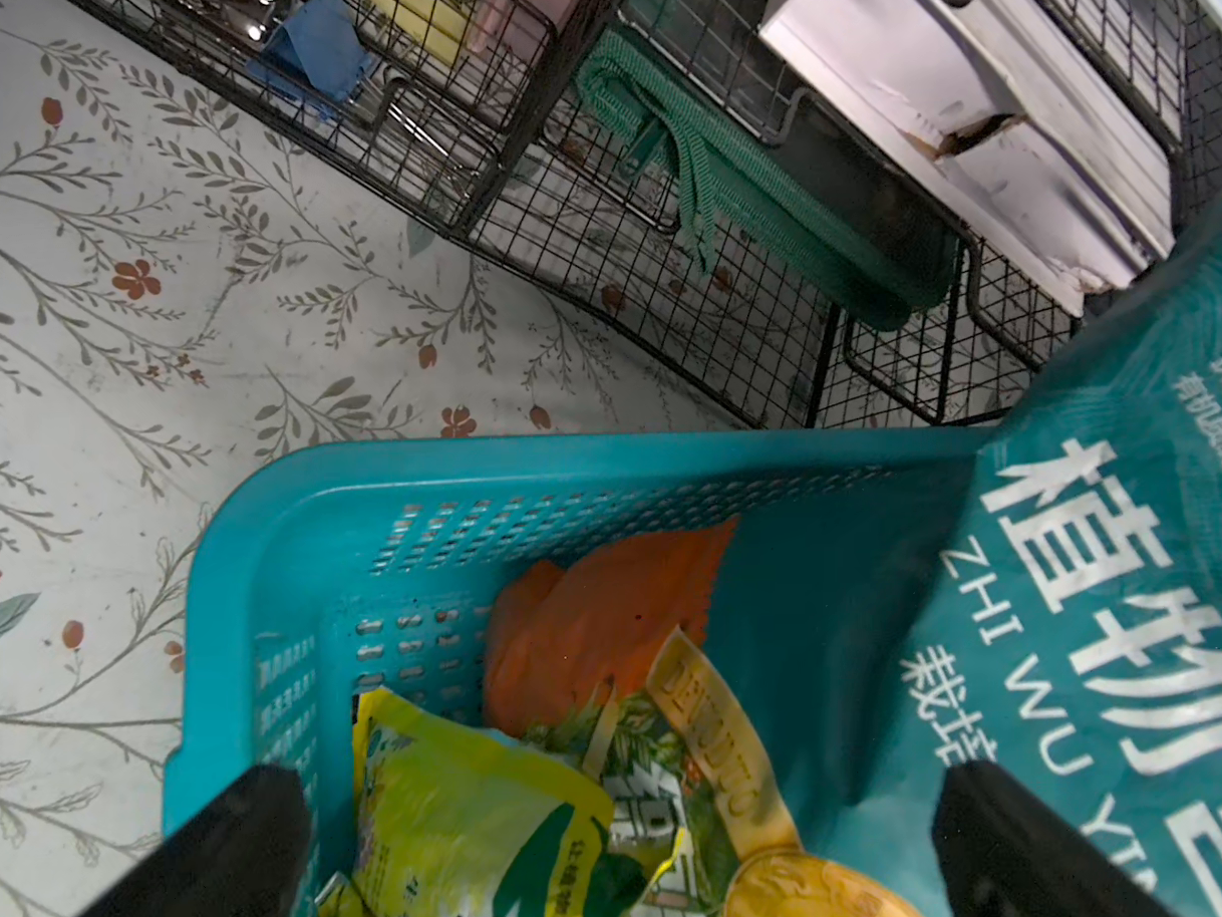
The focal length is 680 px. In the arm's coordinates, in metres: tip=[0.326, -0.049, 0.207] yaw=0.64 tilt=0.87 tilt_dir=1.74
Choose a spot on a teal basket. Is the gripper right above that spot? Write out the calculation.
Teal basket: at (342, 512)
Spot straight below the gripper: (376, 687)
Offset right in the image ≈ -0.028 m
Offset up in the image ≈ 0.050 m
Image right, in the arm's axes = (cos(yaw), sin(yaw)) = (cos(0.64), sin(0.64)) = (0.802, 0.597)
Image up, in the arm's axes = (-sin(yaw), cos(yaw)) = (-0.597, 0.802)
Move = offset right × image right + offset up × image up = -0.028 × (0.802, 0.597) + 0.050 × (-0.597, 0.802) = (-0.052, 0.023) m
New position = tip + move = (0.326, -0.049) + (-0.052, 0.023) = (0.274, -0.026) m
Distance to move = √((-0.052)² + 0.023²) = 0.057 m
Lined up (within 0.02 m)? 0.057 ≥ 0.02, so no
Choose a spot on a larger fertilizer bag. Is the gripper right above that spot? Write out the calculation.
Larger fertilizer bag: at (1211, 604)
Spot straight below the gripper: (376, 687)
Offset right in the image ≈ 0.119 m
Offset up in the image ≈ 0.025 m
Image right, in the arm's axes = (cos(yaw), sin(yaw)) = (cos(0.64), sin(0.64)) = (0.802, 0.597)
Image up, in the arm's axes = (-sin(yaw), cos(yaw)) = (-0.597, 0.802)
Move = offset right × image right + offset up × image up = 0.119 × (0.802, 0.597) + 0.025 × (-0.597, 0.802) = (0.081, 0.091) m
New position = tip + move = (0.326, -0.049) + (0.081, 0.091) = (0.407, 0.042) m
Distance to move = √(0.081² + 0.091²) = 0.122 m
Lined up (within 0.02 m)? 0.122 ≥ 0.02, so no
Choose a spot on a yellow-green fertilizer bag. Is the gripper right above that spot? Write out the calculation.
Yellow-green fertilizer bag: at (489, 880)
Spot straight below the gripper: (376, 687)
Offset right in the image ≈ 0.016 m
Offset up in the image ≈ -0.038 m
Image right, in the arm's axes = (cos(yaw), sin(yaw)) = (cos(0.64), sin(0.64)) = (0.802, 0.597)
Image up, in the arm's axes = (-sin(yaw), cos(yaw)) = (-0.597, 0.802)
Move = offset right × image right + offset up × image up = 0.016 × (0.802, 0.597) + (-0.038) × (-0.597, 0.802) = (0.036, -0.021) m
New position = tip + move = (0.326, -0.049) + (0.036, -0.021) = (0.362, -0.070) m
Distance to move = √(0.036² + (-0.021)²) = 0.042 m
Lined up (within 0.02 m)? 0.042 ≥ 0.02, so no
